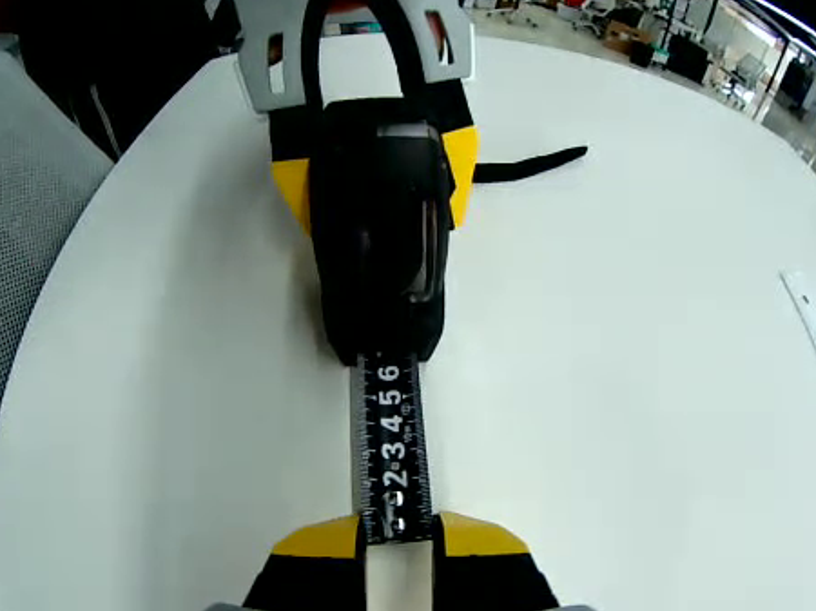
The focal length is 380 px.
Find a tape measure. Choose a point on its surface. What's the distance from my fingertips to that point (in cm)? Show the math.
Where the fingertips would meet: at (415, 511), depth ≈ 12.5 cm
Tape measure: at (394, 504), depth ≈ 11.0 cm
Ahead = object depth − fingertip depth = 11.0 − 12.5 = -1.5 cm
Right of the fingertips ≈ -0.7 cm
Down from the fingertips ≈ -1.0 cm
Distance = √(ahead² + right² + down²) = √((-1.5)² + (-0.7)² + (-1.0)²) = 1.9 cm
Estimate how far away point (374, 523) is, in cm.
10.7
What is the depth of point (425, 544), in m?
0.121
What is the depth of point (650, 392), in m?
0.151
